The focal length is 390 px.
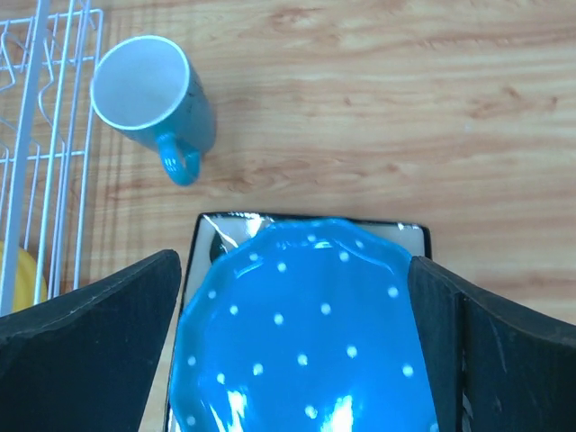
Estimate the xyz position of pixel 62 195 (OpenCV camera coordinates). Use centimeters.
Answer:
(-22.9, -2.1, 40.3)

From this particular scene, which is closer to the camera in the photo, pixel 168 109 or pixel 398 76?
pixel 168 109

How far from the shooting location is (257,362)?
275 mm

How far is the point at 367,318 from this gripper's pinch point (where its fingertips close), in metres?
0.13

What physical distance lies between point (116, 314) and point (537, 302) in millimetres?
339

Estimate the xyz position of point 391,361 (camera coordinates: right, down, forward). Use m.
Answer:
(0.067, 0.094, 0.246)

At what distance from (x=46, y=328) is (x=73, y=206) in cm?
37.1

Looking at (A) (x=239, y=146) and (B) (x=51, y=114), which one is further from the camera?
(B) (x=51, y=114)

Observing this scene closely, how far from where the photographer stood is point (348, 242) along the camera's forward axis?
0.28m

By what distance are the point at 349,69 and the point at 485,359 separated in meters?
0.36

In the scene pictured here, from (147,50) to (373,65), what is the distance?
0.712 feet

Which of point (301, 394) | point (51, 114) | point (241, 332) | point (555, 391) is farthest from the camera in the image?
point (51, 114)

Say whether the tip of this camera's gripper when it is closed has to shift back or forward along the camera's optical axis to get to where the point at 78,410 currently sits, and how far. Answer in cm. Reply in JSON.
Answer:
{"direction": "back", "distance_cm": 6.2}

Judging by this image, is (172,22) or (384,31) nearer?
(384,31)

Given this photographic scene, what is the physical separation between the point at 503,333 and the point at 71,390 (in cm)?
9.1

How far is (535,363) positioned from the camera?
6.3cm

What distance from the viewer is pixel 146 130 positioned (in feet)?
0.98

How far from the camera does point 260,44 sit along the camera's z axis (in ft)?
1.37

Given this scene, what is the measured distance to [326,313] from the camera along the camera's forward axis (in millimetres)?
271

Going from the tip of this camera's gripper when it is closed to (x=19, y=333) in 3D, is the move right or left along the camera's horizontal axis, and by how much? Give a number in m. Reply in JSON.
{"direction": "left", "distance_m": 0.051}

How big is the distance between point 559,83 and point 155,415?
0.49 m

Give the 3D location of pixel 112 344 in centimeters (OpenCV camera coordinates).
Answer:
(-4.5, 3.3, 10.1)

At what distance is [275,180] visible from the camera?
37.9 cm

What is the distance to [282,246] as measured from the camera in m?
0.30

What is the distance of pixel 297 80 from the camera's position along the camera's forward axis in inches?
15.82

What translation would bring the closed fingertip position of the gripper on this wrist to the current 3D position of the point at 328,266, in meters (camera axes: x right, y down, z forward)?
(0.028, 0.020, 0.132)

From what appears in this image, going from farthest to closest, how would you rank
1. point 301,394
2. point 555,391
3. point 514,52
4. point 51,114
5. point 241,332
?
point 51,114
point 514,52
point 241,332
point 301,394
point 555,391
